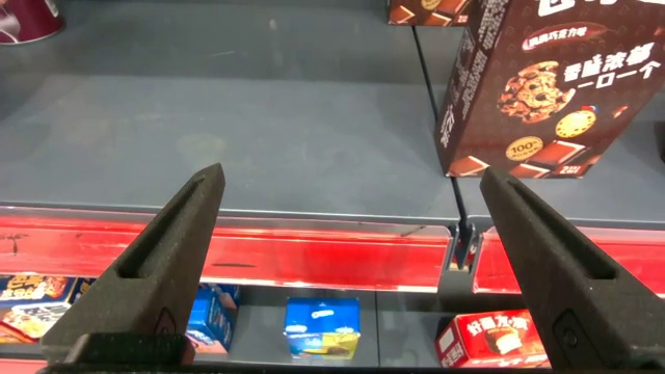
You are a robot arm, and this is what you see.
- viewer distance to the point at (x=640, y=217): 7.8 in
- camera depth of the point at (x=626, y=189): 8.4 in
- the point at (x=109, y=86)/the point at (x=541, y=181) farther from lens: the point at (x=109, y=86)
- less depth (the point at (x=529, y=156) vs the point at (x=174, y=295)): the point at (x=174, y=295)
- depth to the point at (x=178, y=69): 11.9 in
